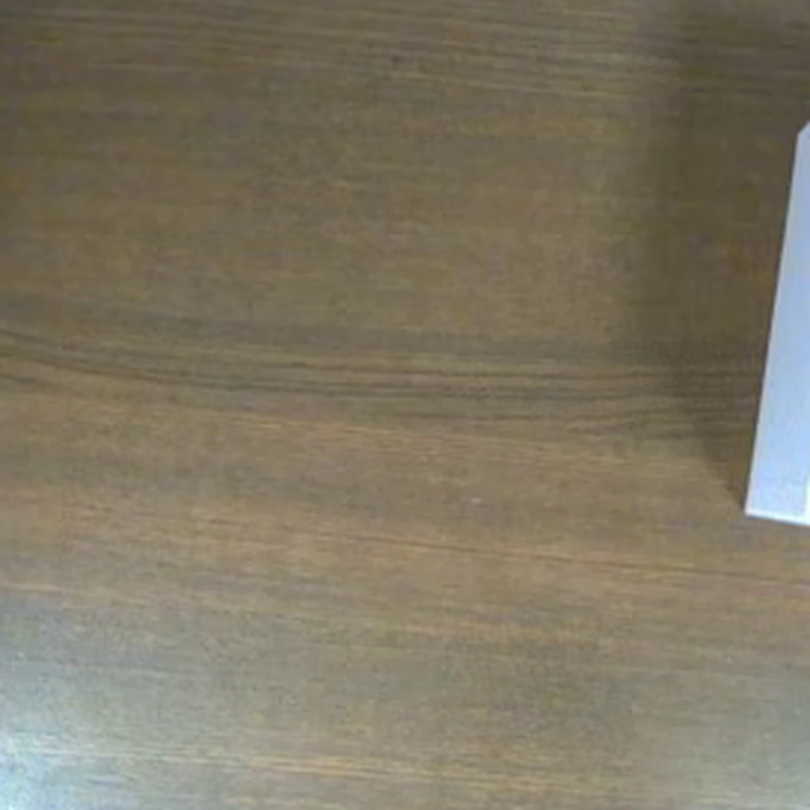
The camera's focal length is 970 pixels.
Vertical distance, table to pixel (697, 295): 0.000 m
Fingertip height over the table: 0.371 m
